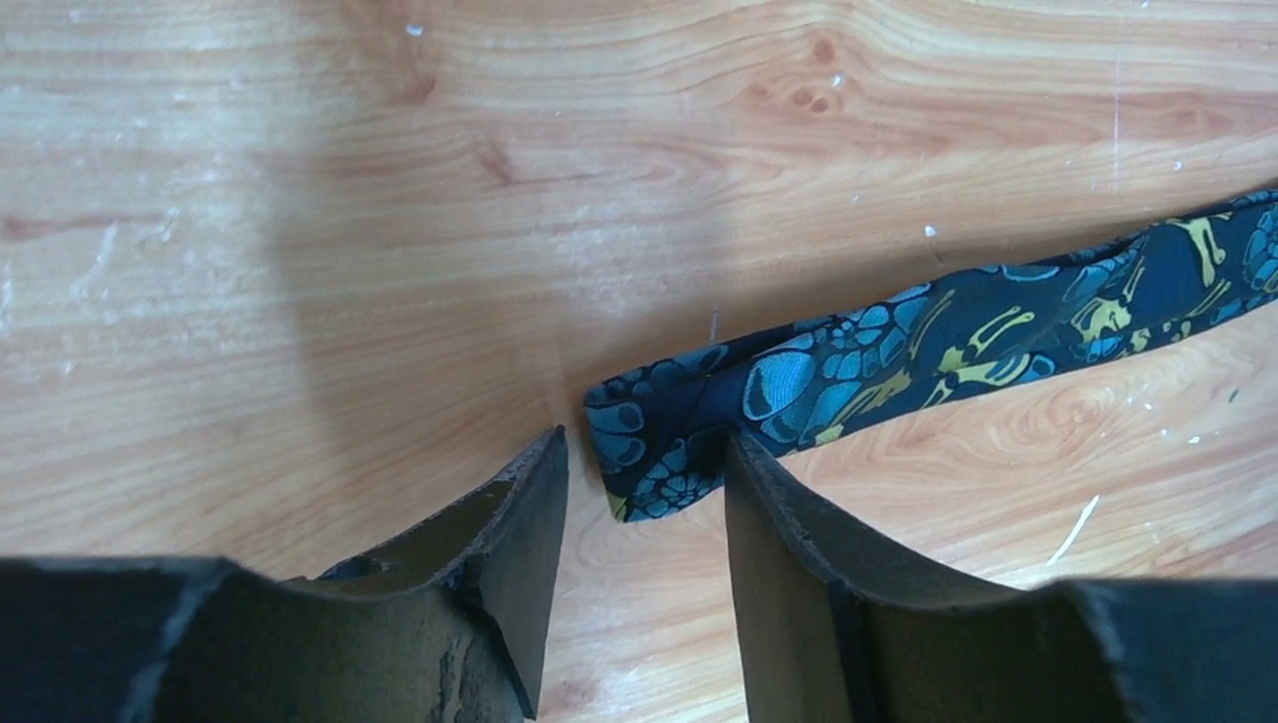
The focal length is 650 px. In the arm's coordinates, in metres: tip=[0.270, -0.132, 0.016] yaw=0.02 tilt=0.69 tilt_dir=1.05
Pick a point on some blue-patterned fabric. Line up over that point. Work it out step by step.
Blue-patterned fabric: at (996, 327)
Going straight down, the gripper lands at: (643, 442)
Error right in the image ~ 0.107 m
Error up in the image ~ 0.018 m
Image right, in the arm's axes = (cos(yaw), sin(yaw)) = (cos(0.02), sin(0.02)) = (1.000, 0.020)
Image up, in the arm's axes = (-sin(yaw), cos(yaw)) = (-0.020, 1.000)
Move = error right * image right + error up * image up = 0.107 * (1.000, 0.020) + 0.018 * (-0.020, 1.000) = (0.107, 0.020) m
Goal = tip + move = (0.270, -0.132) + (0.107, 0.020) = (0.377, -0.112) m
Length of the move = sqrt(0.107**2 + 0.020**2) = 0.109 m
Lined up before moving (within 0.02 m)? 0.109 >= 0.02, so no
